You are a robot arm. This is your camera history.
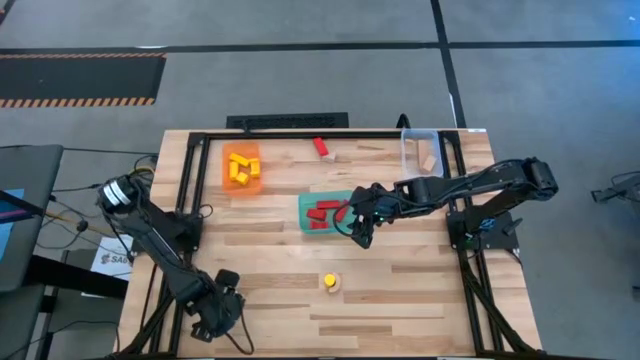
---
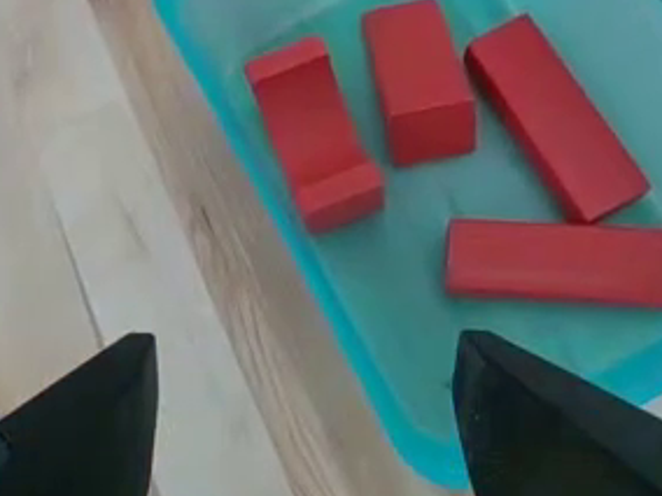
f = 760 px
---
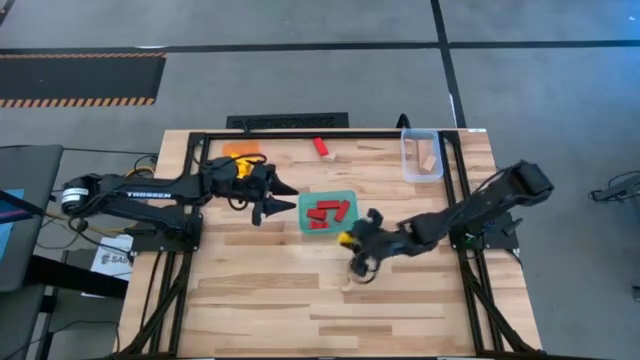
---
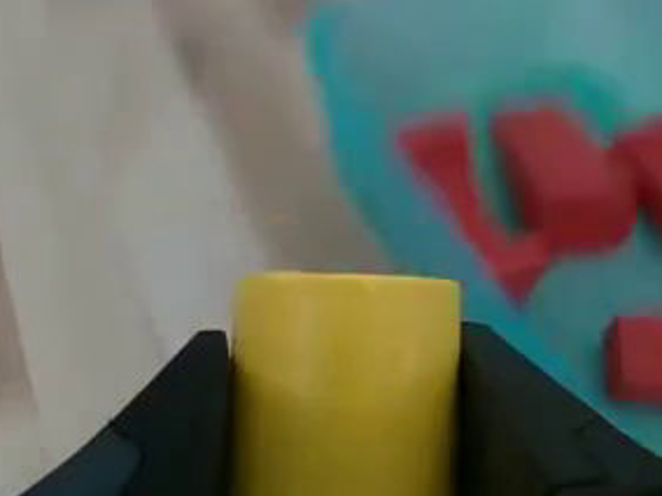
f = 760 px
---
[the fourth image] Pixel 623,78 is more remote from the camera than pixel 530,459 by 227 millimetres.
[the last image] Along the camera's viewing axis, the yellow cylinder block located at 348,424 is 83 millimetres out.
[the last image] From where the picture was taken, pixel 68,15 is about 317 millimetres away.
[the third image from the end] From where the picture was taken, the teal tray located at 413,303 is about 270 millimetres away.
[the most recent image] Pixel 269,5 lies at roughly 318 millimetres from the camera.
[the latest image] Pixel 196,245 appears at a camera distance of 261 millimetres.
